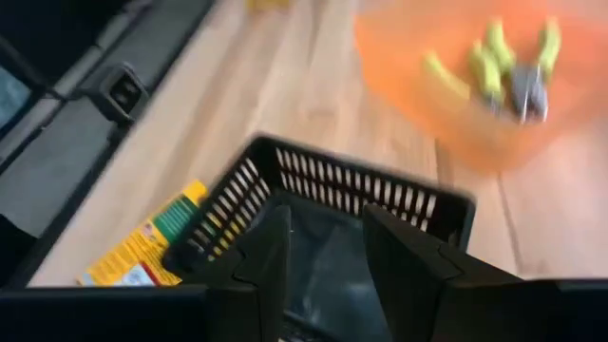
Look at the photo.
Is point (549, 156) more than 20 inches from where the picture was taken? Nope
Which is the closer of the two, point (53, 82) or point (463, 204)? Point (463, 204)
What's the range from the camera to point (572, 88), in inches? About 11 inches
How far off is point (343, 250) from whoever took this picture, in inches? About 9 inches
Report the depth value at point (346, 180). Answer in inches. About 9 inches
is point (336, 247) further away than 4 inches from cam Yep
Not the pixel distance, the real one: how far is point (572, 88) from point (463, 204), in inches? About 8 inches
